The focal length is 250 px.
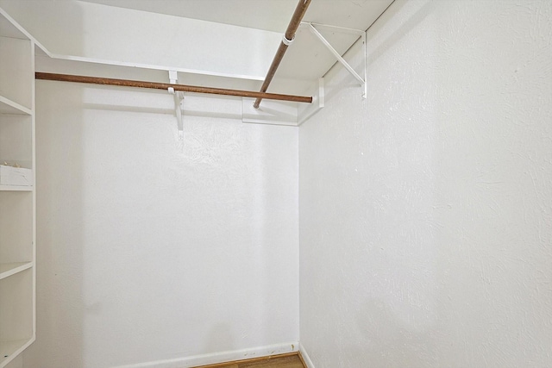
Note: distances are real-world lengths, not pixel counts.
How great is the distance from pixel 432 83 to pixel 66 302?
2.23 m

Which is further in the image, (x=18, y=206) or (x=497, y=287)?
(x=18, y=206)

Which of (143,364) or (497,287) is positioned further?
(143,364)

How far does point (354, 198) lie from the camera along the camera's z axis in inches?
46.8

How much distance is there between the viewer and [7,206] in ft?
3.83

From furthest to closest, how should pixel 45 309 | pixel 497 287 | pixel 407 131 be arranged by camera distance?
pixel 45 309 → pixel 407 131 → pixel 497 287

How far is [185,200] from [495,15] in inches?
67.7

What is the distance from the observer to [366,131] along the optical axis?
1.11m

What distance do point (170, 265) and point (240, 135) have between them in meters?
1.05

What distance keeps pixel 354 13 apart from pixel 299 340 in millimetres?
2135

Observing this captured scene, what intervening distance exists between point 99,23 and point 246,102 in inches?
39.2

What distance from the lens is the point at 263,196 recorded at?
188cm

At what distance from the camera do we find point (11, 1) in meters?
1.40

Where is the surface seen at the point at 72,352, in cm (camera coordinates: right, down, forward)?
(-128, 106, 155)

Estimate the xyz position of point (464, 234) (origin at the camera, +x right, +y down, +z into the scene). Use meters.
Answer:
(0.51, 0.14, 0.67)

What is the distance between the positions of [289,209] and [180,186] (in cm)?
82

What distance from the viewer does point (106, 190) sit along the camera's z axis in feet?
5.26

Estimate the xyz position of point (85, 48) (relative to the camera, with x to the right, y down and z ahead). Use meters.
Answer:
(-1.16, -0.83, 1.50)

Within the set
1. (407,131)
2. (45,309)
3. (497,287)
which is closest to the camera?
(497,287)

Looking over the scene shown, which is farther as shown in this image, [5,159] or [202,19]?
[202,19]

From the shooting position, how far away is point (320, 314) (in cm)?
156

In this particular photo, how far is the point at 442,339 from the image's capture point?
724mm

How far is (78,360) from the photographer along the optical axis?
1.56 metres
